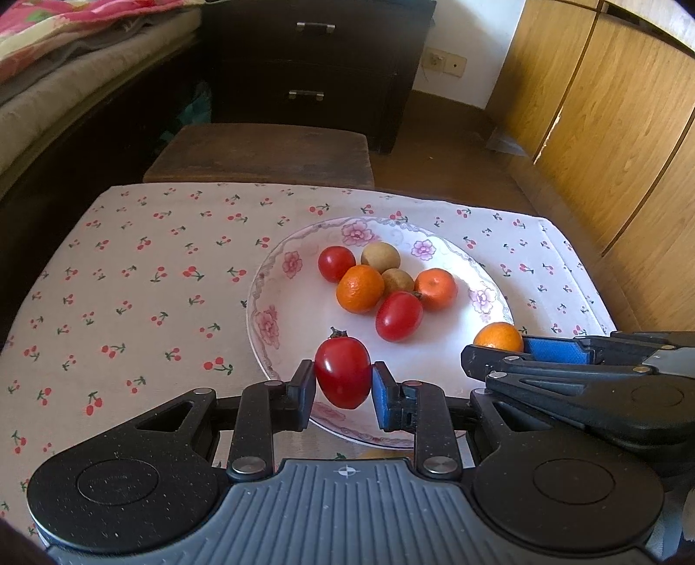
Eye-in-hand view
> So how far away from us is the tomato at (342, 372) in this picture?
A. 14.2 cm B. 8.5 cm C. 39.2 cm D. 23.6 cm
A
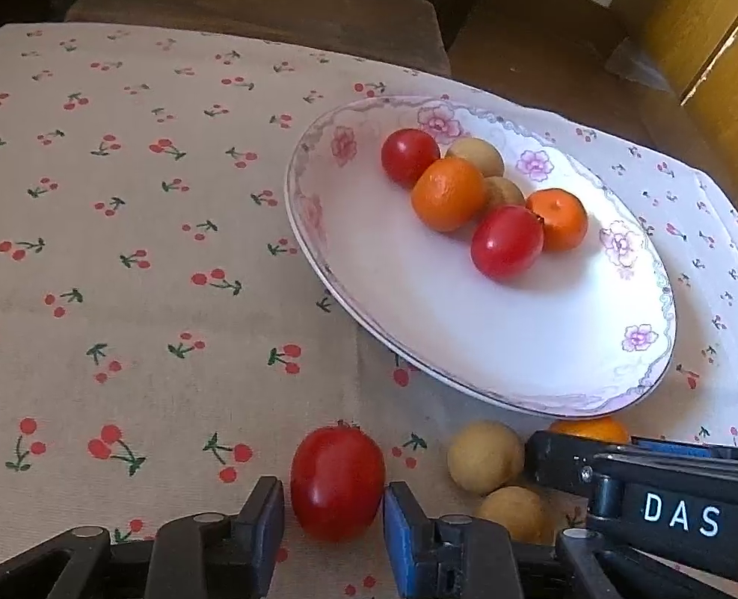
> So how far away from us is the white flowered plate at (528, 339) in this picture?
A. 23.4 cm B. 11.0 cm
A
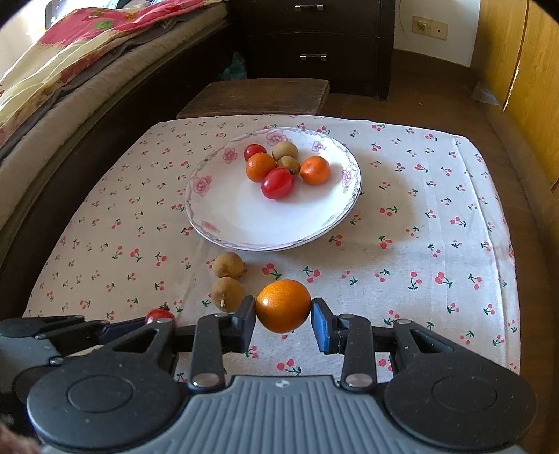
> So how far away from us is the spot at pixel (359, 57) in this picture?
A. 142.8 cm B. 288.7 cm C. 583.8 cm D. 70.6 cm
D
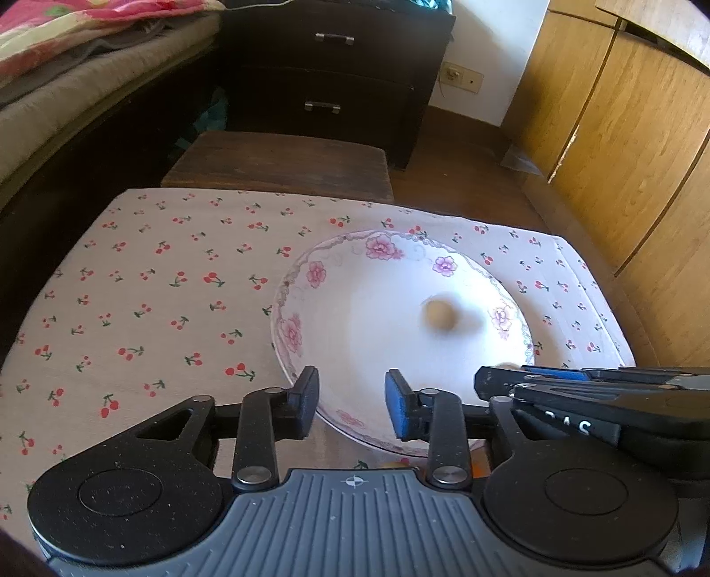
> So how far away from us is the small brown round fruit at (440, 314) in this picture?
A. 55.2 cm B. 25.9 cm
B
